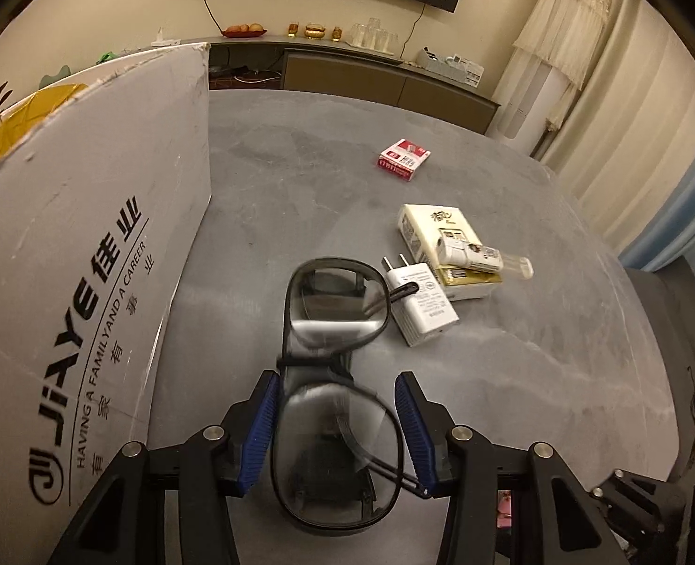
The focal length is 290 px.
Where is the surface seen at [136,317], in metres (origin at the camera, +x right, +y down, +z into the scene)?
(-0.081, 0.012, 0.088)

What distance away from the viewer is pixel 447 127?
41.7 centimetres

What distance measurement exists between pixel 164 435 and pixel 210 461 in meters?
0.07

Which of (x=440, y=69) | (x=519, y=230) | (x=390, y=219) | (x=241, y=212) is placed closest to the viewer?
(x=241, y=212)

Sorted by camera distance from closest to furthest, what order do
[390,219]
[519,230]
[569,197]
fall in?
[390,219] → [519,230] → [569,197]

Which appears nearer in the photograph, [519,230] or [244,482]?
[244,482]

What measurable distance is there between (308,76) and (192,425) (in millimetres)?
1343

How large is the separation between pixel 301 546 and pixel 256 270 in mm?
146

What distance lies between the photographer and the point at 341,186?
22.8 cm

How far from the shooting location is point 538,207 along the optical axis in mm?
327

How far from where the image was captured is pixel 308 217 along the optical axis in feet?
0.65

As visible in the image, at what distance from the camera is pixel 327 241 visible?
18.7cm

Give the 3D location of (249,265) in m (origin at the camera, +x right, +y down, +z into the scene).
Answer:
(-0.057, -0.011, 0.162)

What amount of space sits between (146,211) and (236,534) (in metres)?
0.14

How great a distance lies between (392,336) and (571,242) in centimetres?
32.9

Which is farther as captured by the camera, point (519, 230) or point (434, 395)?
point (519, 230)

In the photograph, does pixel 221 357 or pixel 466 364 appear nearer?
pixel 221 357

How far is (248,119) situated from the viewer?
0.28 m

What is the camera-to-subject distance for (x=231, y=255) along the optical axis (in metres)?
0.16

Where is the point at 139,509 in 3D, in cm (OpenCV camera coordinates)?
(-4.7, 5.1, 3.6)

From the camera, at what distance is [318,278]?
12.4 cm

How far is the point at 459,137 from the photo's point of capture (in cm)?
39.8
